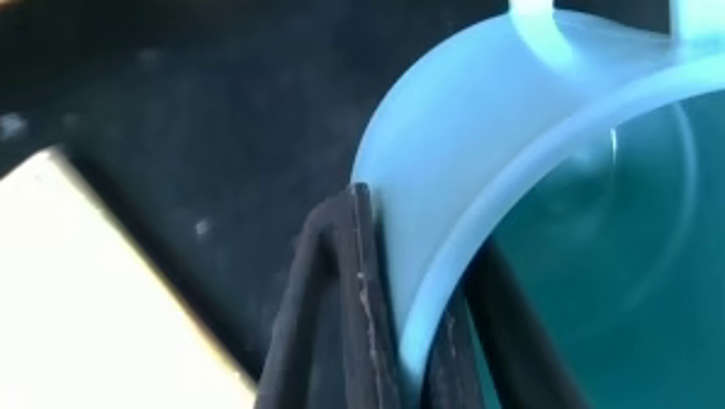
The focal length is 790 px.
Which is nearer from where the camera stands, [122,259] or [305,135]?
[122,259]

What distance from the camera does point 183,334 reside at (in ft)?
0.667

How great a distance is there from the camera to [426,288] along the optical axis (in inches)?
3.46

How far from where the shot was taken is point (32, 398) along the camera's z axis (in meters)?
0.197

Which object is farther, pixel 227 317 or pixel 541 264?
pixel 227 317

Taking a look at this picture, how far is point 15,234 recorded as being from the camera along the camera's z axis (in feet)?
0.627

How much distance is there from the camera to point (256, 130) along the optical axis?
0.217 m

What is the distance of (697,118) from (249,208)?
0.390ft

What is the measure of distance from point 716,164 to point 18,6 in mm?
167

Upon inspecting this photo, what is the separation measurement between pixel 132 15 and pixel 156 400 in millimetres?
102

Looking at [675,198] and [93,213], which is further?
[93,213]

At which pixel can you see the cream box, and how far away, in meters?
[59, 354], 0.197 meters

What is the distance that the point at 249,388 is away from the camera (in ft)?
0.692

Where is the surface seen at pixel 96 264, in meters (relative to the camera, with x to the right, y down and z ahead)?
(-0.068, 0.015, 0.196)

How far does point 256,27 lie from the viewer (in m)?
0.213

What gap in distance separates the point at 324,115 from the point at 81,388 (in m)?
0.098

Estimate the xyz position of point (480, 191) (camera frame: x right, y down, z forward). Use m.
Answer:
(0.013, -0.001, 0.087)

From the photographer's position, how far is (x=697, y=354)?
0.145 m
